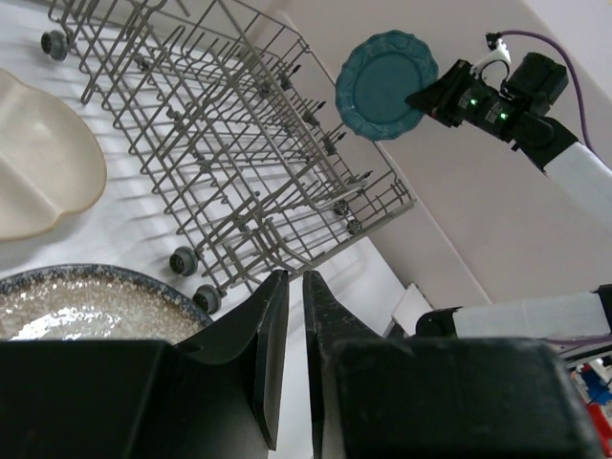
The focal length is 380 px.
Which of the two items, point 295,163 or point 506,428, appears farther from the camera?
point 295,163

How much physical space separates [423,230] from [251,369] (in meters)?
0.869

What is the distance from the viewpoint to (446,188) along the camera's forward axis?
854mm

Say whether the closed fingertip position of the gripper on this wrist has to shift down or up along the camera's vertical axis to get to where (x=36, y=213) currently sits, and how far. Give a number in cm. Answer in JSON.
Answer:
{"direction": "up", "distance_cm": 3.6}

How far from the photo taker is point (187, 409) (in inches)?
1.88

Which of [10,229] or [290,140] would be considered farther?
[290,140]

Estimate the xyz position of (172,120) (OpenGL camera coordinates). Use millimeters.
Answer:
(-213, 180, -582)

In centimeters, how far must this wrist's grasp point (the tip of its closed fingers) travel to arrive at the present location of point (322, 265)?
54.4

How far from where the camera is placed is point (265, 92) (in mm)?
864

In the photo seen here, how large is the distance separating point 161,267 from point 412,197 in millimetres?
633

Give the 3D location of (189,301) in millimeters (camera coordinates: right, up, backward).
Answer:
(-134, -75, -422)

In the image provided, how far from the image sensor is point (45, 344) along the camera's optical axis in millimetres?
35

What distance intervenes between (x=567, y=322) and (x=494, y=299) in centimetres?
38.3

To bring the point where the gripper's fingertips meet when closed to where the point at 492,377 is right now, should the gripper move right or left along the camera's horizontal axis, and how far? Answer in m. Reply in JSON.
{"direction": "right", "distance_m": 0.022}

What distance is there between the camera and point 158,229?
462 millimetres

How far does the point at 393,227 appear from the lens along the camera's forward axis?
923mm

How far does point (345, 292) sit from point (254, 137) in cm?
35.6

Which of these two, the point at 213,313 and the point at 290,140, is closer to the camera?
the point at 213,313

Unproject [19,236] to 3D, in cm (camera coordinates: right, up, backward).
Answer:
(-25.3, -0.2, -32.4)

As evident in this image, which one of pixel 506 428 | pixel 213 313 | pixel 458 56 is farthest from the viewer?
pixel 458 56

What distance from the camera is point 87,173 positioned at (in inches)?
16.53

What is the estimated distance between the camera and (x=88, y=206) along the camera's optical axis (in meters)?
0.380

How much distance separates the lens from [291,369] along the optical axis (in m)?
0.494

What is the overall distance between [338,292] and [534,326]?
1.013 feet

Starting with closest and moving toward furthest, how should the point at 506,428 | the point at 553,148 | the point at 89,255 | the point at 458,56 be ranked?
the point at 506,428 → the point at 89,255 → the point at 553,148 → the point at 458,56

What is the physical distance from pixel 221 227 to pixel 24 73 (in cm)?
29.8

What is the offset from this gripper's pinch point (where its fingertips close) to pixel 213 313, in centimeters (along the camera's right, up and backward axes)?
(-10.4, -7.5, -28.4)
